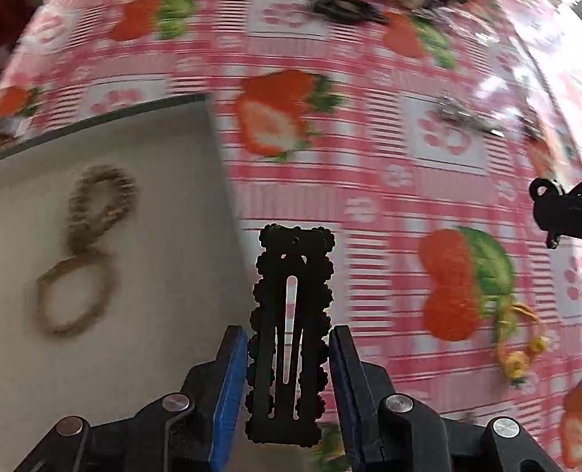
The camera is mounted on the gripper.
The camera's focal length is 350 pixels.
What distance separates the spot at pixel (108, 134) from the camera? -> 7.9 in
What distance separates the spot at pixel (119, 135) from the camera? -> 8.1 in
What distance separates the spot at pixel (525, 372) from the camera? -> 7.8 in
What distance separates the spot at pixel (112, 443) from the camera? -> 2.5 in
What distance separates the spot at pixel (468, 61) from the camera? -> 11.6 in
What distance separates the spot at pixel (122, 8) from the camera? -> 10.8 in
